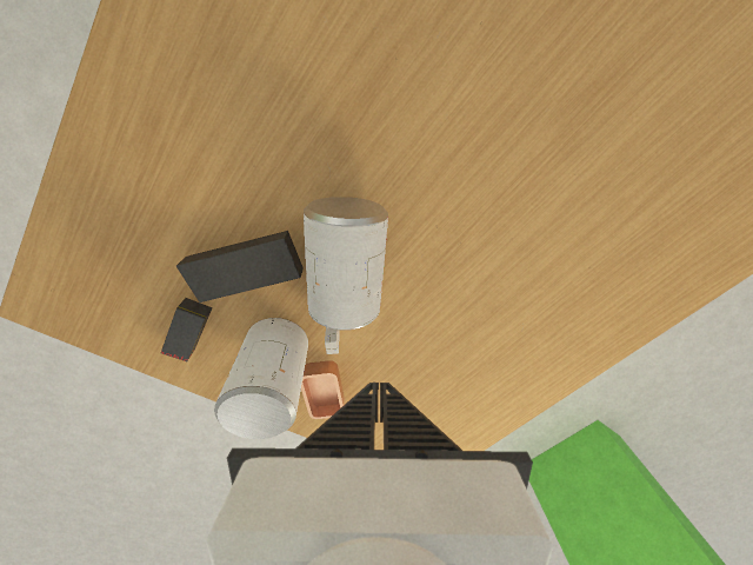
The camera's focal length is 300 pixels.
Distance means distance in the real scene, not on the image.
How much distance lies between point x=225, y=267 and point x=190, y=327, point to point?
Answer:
91 millimeters
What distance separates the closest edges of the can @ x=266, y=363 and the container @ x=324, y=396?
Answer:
14 millimeters
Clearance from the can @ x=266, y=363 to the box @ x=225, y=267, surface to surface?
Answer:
49 millimeters
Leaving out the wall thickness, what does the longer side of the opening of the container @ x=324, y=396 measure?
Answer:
78 millimeters
